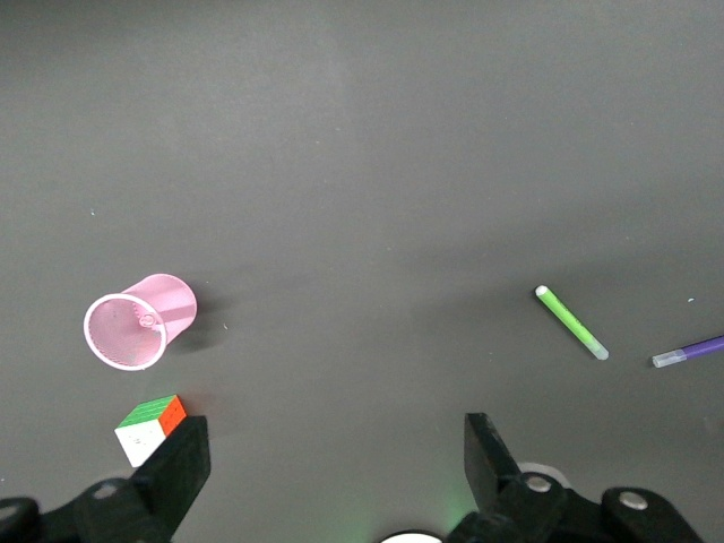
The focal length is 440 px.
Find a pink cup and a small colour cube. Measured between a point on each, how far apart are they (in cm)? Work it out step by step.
Pink cup: pixel (129, 327), depth: about 53.7 cm
Small colour cube: pixel (154, 419), depth: about 54.0 cm
Offset across the image: about 11.8 cm
Depth offset = 54.0 - 53.7 = 0.3 cm
Total distance = sqrt(offset across the image^2 + depth offset^2) = sqrt(11.8^2 + 0.3^2) = 11.8 cm
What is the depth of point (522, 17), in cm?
46.4
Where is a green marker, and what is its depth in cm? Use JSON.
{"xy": [546, 296], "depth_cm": 53.6}
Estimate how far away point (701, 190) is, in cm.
50.8
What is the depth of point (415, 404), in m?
0.592
